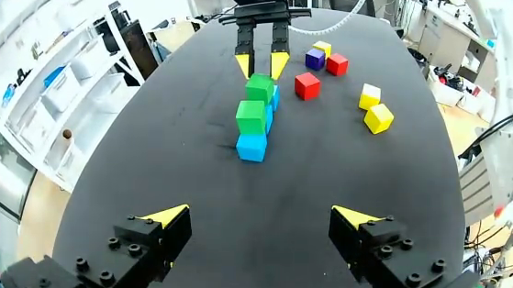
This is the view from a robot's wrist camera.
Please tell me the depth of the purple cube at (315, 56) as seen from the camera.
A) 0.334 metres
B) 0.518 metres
A
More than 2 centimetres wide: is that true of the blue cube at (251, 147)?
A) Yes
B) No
A
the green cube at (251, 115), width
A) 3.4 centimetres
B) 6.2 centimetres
A
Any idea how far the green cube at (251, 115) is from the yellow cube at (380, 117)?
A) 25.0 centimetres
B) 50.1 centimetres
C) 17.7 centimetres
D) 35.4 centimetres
C
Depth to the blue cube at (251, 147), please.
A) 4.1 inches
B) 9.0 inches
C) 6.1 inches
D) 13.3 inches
B
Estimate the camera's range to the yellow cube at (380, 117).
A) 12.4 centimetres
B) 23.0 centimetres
B
